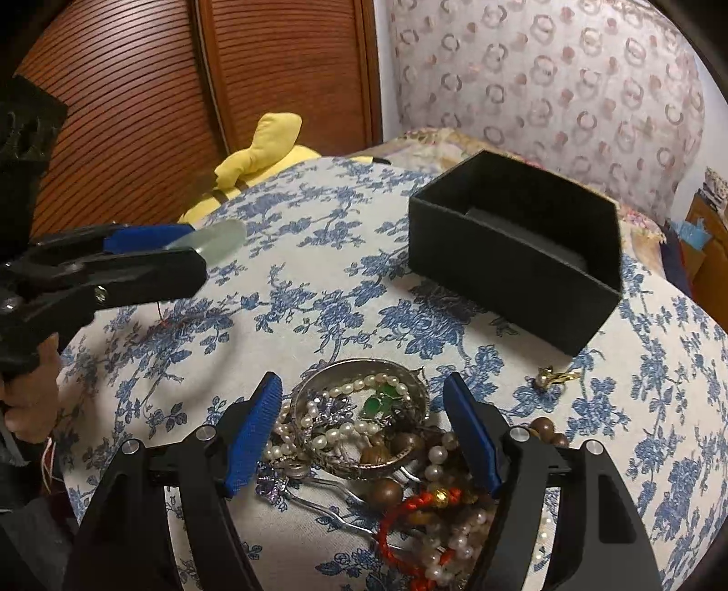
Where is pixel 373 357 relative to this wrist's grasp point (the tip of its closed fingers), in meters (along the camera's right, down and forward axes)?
(0.005, -0.009, 0.022)

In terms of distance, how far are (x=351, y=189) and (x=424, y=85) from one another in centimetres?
201.6

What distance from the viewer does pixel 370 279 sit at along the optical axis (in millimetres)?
189

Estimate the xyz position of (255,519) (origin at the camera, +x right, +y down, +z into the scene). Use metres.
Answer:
(-0.050, 0.100, 0.097)

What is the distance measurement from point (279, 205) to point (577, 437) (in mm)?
321

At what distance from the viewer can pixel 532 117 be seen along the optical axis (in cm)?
127.0

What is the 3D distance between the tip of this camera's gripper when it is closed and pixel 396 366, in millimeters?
18

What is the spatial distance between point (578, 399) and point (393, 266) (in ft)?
0.493

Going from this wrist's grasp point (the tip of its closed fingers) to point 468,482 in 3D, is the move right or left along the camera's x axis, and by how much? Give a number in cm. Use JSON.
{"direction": "right", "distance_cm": 3.8}

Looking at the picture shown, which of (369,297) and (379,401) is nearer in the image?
(379,401)

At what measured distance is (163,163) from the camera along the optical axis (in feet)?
1.798

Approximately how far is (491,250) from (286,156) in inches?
23.20

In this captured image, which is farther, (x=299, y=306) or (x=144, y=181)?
(x=144, y=181)

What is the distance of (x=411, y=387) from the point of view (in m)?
0.126

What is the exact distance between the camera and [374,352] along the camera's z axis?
15.3cm

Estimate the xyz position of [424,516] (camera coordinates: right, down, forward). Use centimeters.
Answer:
(2.3, 7.7, 8.0)

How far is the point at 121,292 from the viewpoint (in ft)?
0.210

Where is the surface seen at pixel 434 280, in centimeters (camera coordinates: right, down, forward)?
(4.7, -1.8, 17.9)

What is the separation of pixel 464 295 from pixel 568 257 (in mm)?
116

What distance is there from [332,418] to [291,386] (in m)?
0.034

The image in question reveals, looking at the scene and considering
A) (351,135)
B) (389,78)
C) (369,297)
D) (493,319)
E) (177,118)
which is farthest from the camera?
(389,78)

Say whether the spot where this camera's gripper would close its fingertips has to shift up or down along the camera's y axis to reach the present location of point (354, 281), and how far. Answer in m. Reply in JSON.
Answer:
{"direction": "up", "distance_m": 0.054}

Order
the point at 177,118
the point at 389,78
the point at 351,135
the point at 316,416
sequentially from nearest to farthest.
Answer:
the point at 316,416
the point at 177,118
the point at 351,135
the point at 389,78

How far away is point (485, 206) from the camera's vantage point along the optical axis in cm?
23.0

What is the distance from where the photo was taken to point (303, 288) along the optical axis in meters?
0.191

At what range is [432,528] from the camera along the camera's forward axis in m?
0.081
